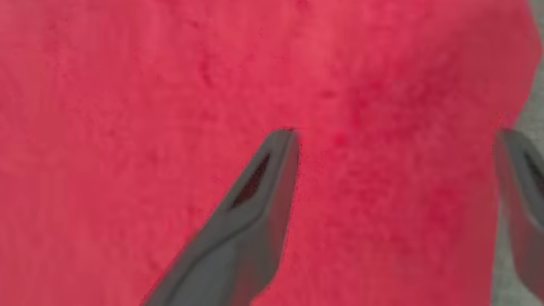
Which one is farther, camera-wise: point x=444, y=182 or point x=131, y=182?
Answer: Looks like point x=131, y=182.
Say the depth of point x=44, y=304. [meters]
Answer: I'd estimate 0.192 m.
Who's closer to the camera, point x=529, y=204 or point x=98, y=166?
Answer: Point x=529, y=204, by the look of it.
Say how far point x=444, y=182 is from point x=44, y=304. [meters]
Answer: That's roughly 0.142 m.
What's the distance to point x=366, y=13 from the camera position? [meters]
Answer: Maybe 0.145 m.
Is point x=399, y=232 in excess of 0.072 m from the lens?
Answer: yes
